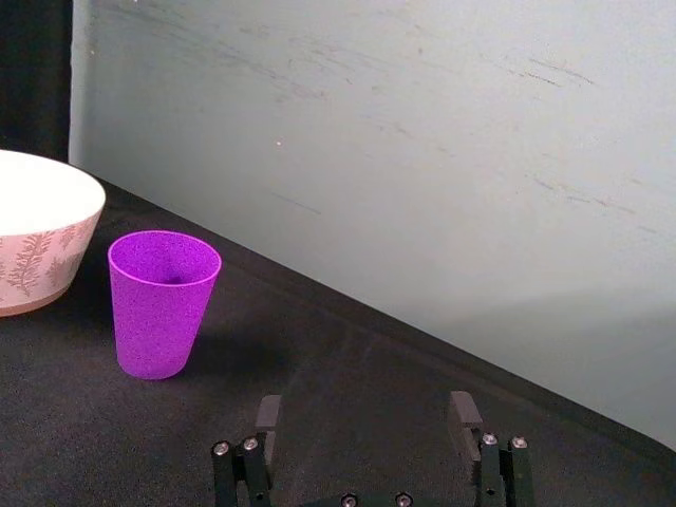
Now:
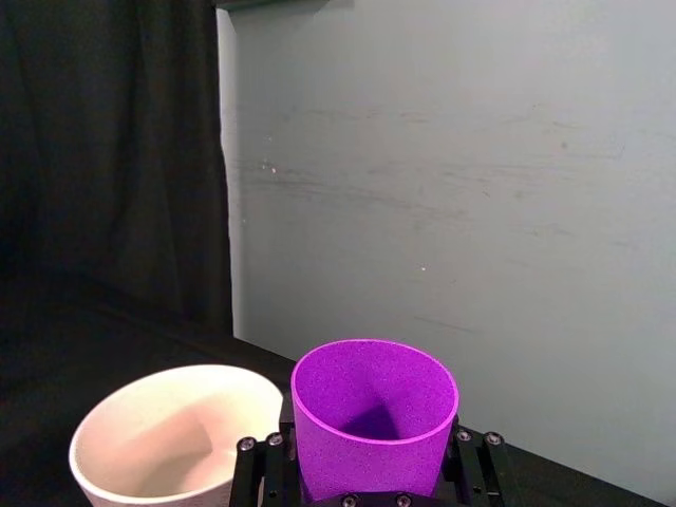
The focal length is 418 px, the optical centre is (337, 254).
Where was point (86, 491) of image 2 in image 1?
out of view
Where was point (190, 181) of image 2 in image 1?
out of view
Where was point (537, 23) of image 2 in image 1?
out of view
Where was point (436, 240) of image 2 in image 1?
[295, 116]
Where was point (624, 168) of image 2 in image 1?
[460, 84]
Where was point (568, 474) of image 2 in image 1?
[348, 301]
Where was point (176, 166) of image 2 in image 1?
out of view
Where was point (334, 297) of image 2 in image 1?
[186, 157]
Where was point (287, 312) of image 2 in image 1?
[134, 165]
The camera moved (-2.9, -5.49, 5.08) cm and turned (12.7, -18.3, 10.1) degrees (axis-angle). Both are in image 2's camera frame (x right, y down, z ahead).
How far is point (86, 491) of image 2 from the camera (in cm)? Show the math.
In image 1: out of view, so can't triangulate
Depth by eye ≈ 22.5 cm
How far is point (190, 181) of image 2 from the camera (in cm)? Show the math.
In image 1: out of view, so can't triangulate
Depth by eye ≈ 83.0 cm
